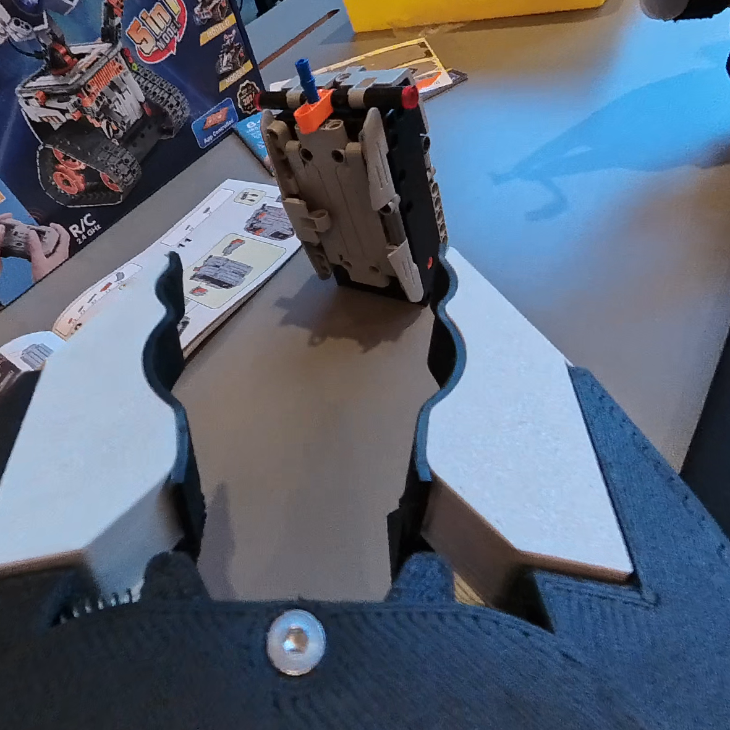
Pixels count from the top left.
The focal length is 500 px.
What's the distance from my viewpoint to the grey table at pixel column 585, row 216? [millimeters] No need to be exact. 272 mm
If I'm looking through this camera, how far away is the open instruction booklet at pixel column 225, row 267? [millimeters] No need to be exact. 315 mm
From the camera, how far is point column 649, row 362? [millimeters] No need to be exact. 214 mm
